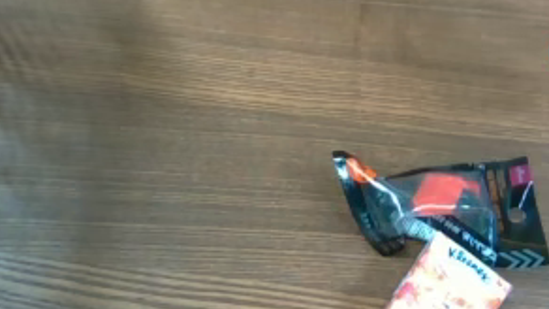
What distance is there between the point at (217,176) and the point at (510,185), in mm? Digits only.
193
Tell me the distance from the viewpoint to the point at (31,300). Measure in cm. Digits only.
35.5
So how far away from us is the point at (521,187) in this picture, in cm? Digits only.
40.7
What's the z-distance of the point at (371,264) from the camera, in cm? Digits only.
39.2
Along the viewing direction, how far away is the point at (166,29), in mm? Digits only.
441
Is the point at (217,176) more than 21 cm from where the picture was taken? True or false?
true
